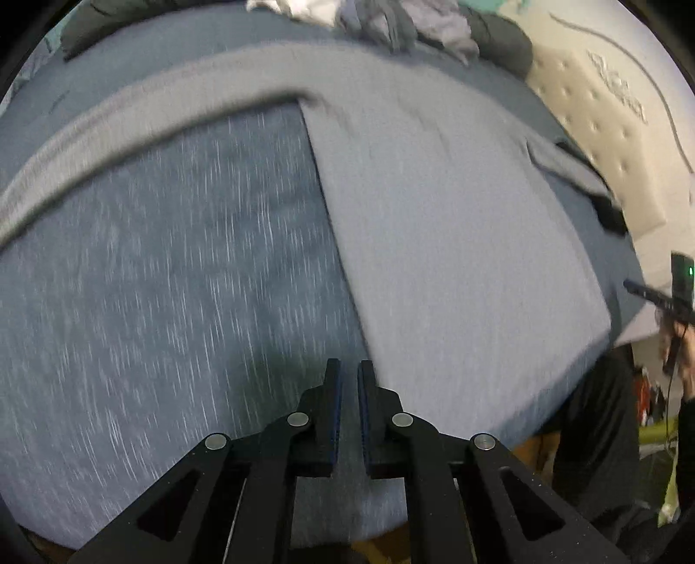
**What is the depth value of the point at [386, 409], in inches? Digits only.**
3.5

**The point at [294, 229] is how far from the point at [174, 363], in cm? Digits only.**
13.3

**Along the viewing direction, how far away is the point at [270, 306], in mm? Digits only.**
177

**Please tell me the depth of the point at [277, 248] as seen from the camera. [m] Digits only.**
0.193

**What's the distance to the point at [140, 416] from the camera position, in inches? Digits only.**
4.8

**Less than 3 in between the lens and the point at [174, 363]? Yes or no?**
no

